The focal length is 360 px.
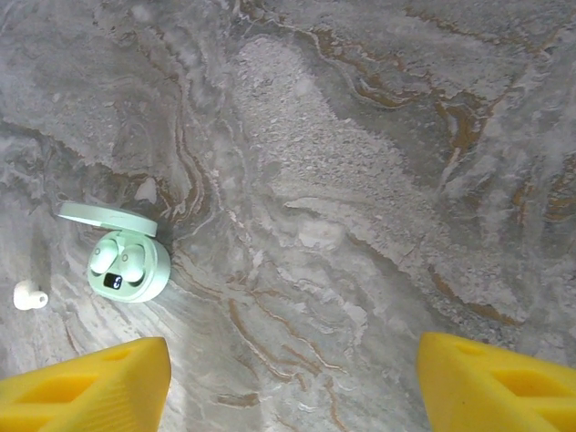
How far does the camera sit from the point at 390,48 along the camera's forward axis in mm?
196

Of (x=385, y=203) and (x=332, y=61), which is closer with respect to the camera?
(x=385, y=203)

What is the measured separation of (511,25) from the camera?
0.561 feet

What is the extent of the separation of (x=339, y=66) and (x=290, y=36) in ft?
0.156

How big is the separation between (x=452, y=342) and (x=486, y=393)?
20mm

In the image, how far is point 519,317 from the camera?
0.451 feet

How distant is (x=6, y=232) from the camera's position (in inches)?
12.18

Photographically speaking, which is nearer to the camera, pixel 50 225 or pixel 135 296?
pixel 135 296

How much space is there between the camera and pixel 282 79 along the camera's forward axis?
0.223m

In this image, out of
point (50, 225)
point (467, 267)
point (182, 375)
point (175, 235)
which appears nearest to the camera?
point (467, 267)

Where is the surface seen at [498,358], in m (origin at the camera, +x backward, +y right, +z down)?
(-0.074, 0.044, 0.030)

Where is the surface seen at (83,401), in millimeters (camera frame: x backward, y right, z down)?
(-61, -36, 32)

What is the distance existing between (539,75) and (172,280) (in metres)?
0.218

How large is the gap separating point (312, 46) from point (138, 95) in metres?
0.149

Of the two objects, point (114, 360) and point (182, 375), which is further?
point (182, 375)

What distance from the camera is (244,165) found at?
0.712 feet

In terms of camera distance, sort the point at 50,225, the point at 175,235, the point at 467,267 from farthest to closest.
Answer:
the point at 50,225
the point at 175,235
the point at 467,267

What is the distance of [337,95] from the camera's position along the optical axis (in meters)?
0.202

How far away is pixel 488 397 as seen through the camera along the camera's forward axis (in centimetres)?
6.2

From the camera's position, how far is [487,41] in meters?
0.174

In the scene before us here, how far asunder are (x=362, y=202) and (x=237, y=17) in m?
0.176

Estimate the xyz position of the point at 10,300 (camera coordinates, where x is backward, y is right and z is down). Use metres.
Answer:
(-0.280, -0.220, 0.067)

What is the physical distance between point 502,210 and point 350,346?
0.292 ft
